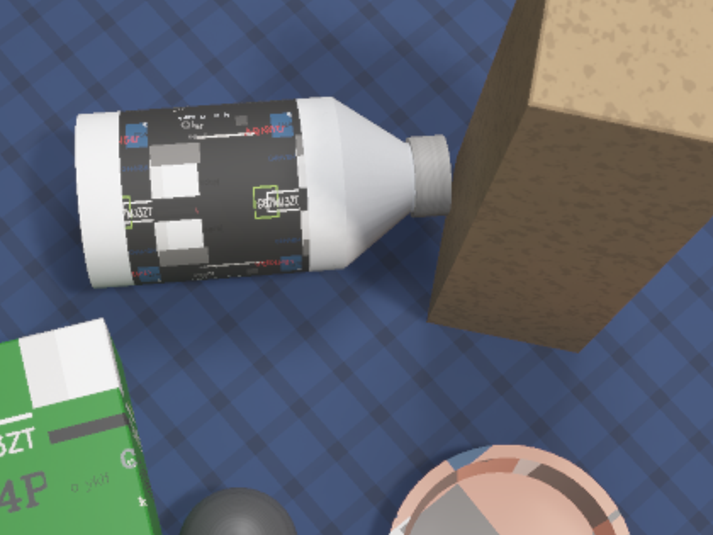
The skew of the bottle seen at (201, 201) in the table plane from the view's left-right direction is 6°.
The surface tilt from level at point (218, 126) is 27°.
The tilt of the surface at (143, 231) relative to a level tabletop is 42°.
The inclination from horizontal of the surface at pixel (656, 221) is 90°.
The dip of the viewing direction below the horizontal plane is 73°.
